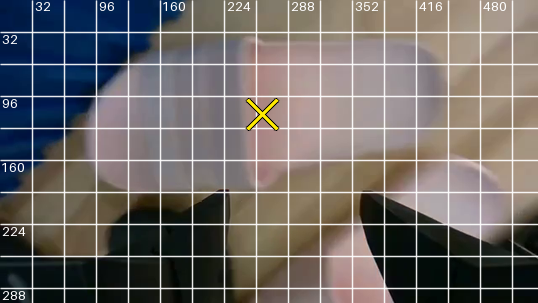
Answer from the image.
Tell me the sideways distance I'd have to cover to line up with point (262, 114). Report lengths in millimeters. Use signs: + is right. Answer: -18
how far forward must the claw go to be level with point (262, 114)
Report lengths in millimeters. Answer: 116
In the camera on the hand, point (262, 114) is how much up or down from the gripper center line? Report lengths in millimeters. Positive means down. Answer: -12
